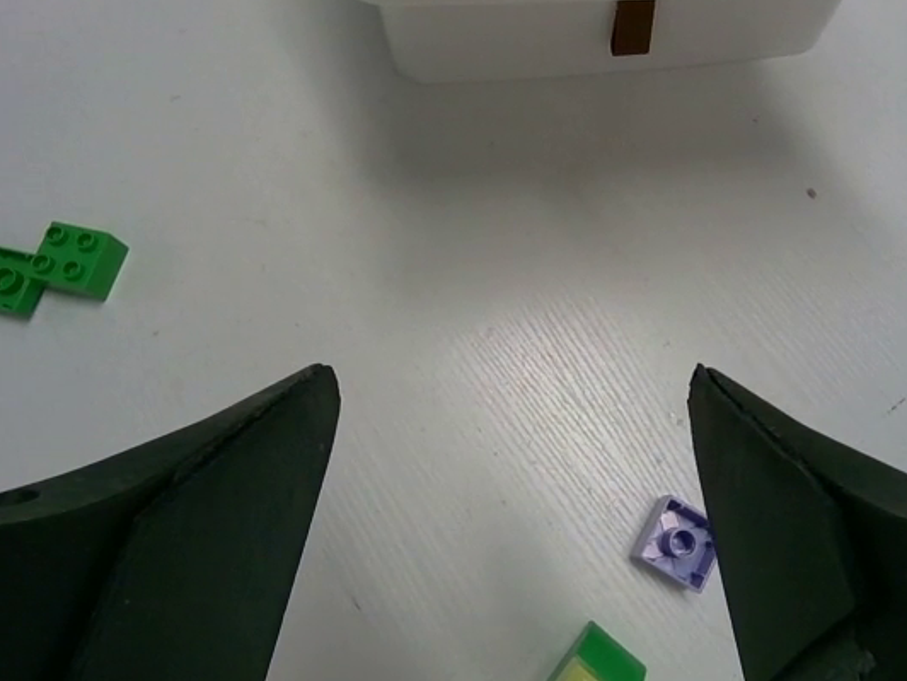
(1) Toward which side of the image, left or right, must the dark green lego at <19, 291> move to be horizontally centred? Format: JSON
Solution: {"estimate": "right"}
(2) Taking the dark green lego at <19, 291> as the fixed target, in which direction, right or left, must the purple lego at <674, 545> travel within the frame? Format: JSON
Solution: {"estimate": "left"}
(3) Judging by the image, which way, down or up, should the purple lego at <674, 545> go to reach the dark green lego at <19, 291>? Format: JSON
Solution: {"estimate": "up"}
